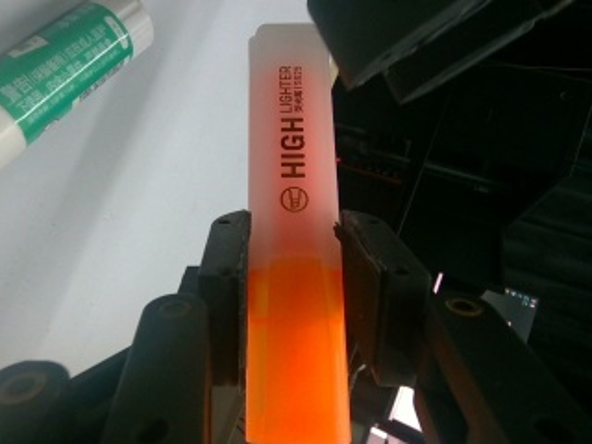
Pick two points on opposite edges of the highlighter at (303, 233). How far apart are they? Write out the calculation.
Real span ≈ 1.8 cm
Opposite edges: (249, 236), (333, 232)
Span in the image = √((333 - 249)² + (236 - 232)²) = 84 px
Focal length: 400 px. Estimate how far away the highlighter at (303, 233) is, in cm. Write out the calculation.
Distance from the camera = focal length · real span / span in the image = 400 · 1.8 / 84 = 8.6 cm
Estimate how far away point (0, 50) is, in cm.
13.6
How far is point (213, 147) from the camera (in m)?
0.28
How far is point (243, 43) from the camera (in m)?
0.27
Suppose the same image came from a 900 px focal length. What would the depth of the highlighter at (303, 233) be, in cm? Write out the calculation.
Distance from the camera = focal length · real span / span in the image = 900 · 1.8 / 84 = 19.3 cm
